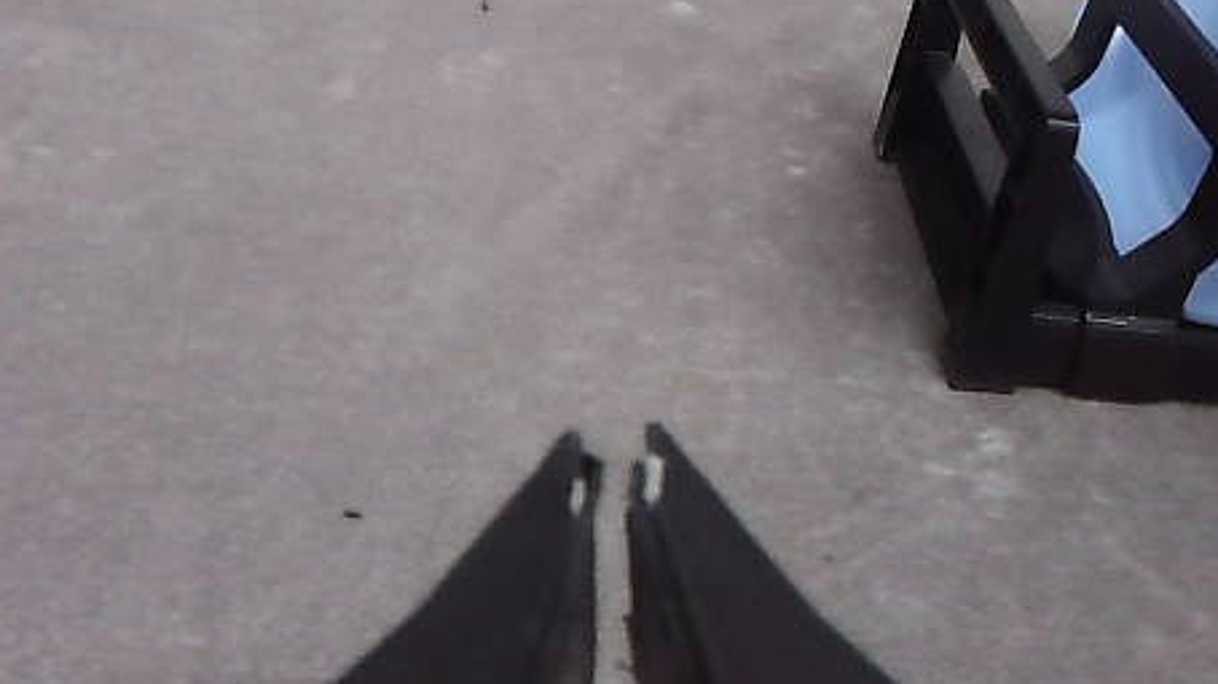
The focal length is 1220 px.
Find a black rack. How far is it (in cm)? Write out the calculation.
Location: (1047, 309)
Edges: (1145, 402), (1179, 9)
Size in pixels = √((1179 − 1145)² + (402 − 9)²) = 394 px
Physical size ≈ 10.5 cm
Depth = focal length × physical size ÷ size in pixels = 1220 × 10.5 ÷ 394 = 32.5 cm
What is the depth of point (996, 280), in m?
0.297
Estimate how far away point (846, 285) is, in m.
0.342
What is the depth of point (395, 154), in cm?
37.1
